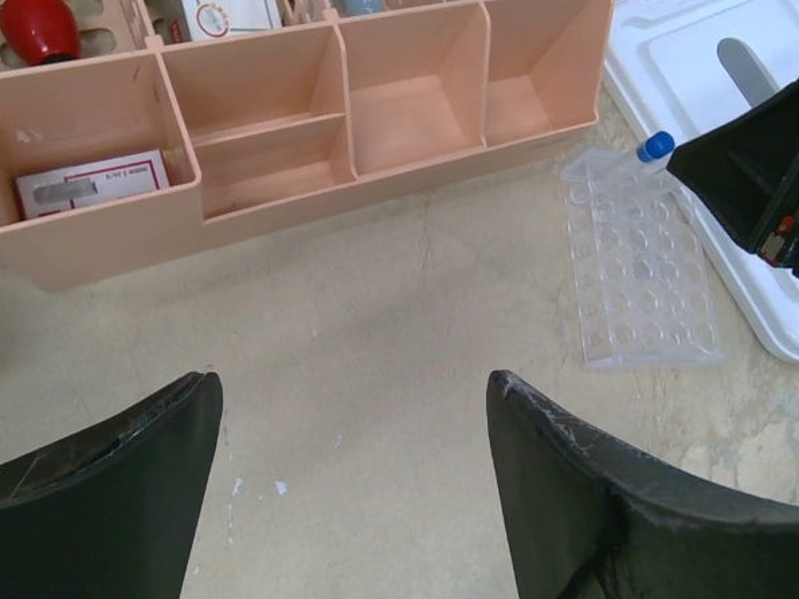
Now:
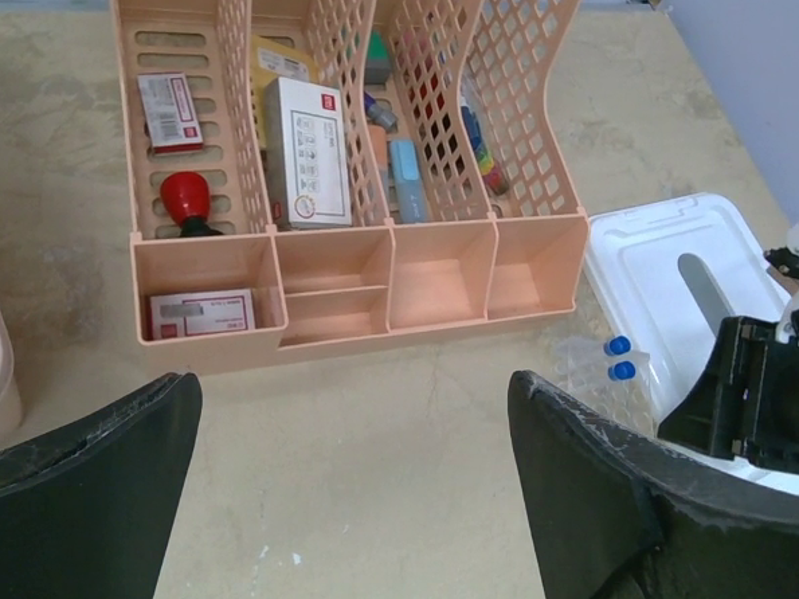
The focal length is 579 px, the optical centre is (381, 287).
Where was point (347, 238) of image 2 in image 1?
[273, 50]
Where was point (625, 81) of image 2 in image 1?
out of view
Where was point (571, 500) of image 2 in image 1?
on the gripper
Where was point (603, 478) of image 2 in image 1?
on the gripper
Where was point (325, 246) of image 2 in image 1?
[245, 66]
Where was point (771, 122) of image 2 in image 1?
out of view
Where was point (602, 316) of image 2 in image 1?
[628, 130]
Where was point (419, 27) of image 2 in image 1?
out of view
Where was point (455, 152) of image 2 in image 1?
out of view
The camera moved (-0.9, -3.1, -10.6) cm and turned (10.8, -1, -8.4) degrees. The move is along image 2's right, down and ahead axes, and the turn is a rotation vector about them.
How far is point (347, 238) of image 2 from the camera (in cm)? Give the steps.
In image 1: (273, 50)
Lens distortion: small
Without the rotation = (273, 50) rotated by (-10.8, 1, 8.4) degrees = (315, 158)
Disparity in y = 158 − 238 = -80 px
Pixels from centre = 158 − 287 = -129 px
Depth = (focal length × move down − pixels from centre × move ahead) / disparity = (579 × (-3.1) − (-129) × (-10.6)) / (-80) = (-1794.9 − 1367.4) / (-80) = -3162.3 / (-80) = 39.5 cm
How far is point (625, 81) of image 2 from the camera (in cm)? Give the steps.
In image 1: out of view, so can't triangulate
Depth by eye ≈ 66.2 cm
